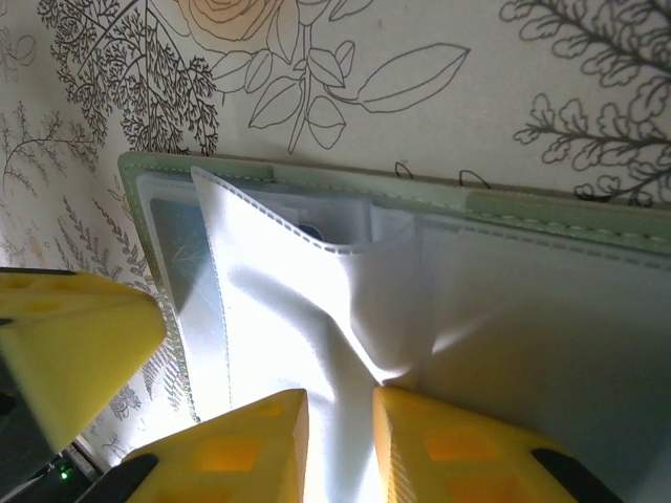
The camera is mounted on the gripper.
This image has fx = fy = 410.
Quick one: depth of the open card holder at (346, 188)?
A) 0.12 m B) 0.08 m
B)
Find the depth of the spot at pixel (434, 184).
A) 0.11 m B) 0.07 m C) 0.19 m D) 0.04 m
B)
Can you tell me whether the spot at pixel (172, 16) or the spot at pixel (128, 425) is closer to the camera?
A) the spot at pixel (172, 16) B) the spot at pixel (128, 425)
A)
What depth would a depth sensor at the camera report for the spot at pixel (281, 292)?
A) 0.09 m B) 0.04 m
A)
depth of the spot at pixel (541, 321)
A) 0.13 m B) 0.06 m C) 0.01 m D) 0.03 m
B)
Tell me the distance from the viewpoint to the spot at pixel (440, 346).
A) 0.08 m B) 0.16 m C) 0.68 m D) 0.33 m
A)
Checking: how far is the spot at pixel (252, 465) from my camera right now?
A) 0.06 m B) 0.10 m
A)
